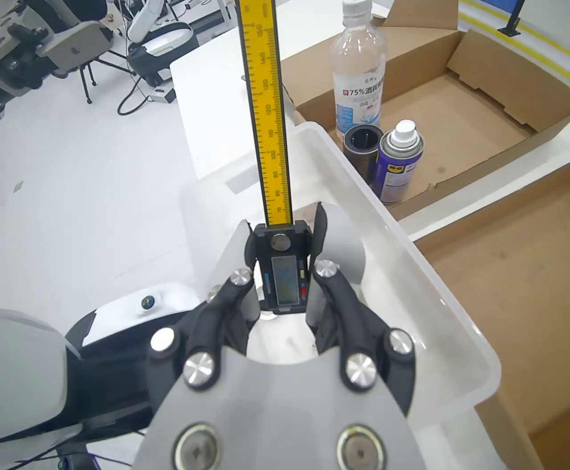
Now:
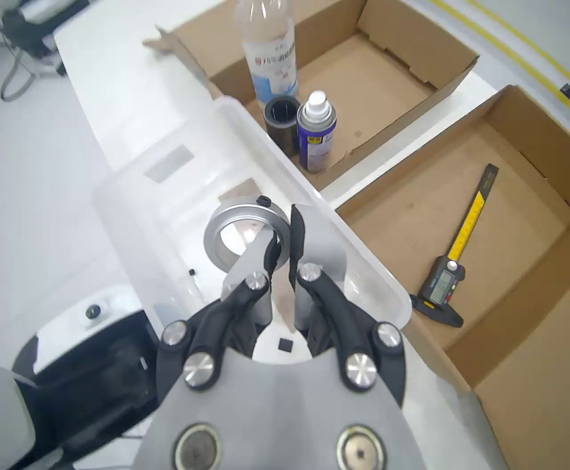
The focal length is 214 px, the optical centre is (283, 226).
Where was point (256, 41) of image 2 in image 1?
[348, 73]
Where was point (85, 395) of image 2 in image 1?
[118, 379]
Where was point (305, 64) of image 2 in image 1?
[390, 98]
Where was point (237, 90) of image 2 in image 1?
[319, 118]
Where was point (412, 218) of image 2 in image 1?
[503, 271]
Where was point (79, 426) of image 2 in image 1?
[103, 408]
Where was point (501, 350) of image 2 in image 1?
out of view
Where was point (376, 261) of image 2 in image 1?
[461, 309]
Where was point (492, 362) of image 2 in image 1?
out of view
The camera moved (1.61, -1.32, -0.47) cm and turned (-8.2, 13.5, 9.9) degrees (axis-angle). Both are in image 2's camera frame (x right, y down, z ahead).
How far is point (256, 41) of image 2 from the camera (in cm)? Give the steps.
Same point in image 1: (348, 73)
Lens distortion: too large to triangulate
Depth by eye ≈ 23.0 cm
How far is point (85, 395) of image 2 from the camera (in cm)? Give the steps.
Same point in image 1: (118, 379)
Lens distortion: too large to triangulate
Depth by eye ≈ 57.4 cm
